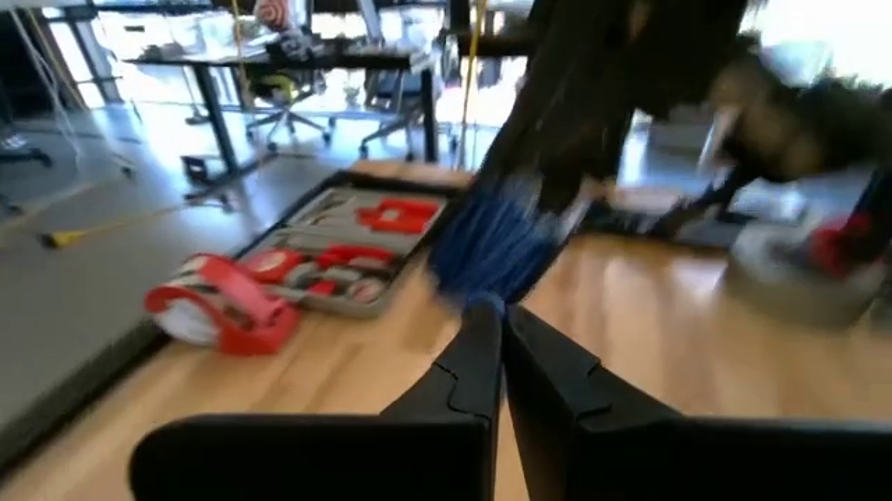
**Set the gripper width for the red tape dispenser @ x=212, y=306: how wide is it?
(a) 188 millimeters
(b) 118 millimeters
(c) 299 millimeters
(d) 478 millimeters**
b

